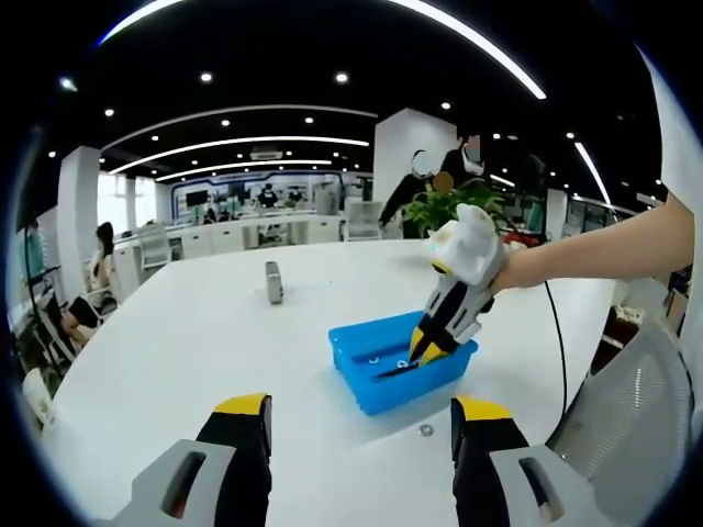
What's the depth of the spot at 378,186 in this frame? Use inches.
140.6

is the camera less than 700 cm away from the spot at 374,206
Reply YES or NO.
YES

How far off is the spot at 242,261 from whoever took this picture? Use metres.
0.819

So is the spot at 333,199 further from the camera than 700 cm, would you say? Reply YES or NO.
NO

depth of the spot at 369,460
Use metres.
0.175

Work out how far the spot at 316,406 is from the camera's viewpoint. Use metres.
0.239

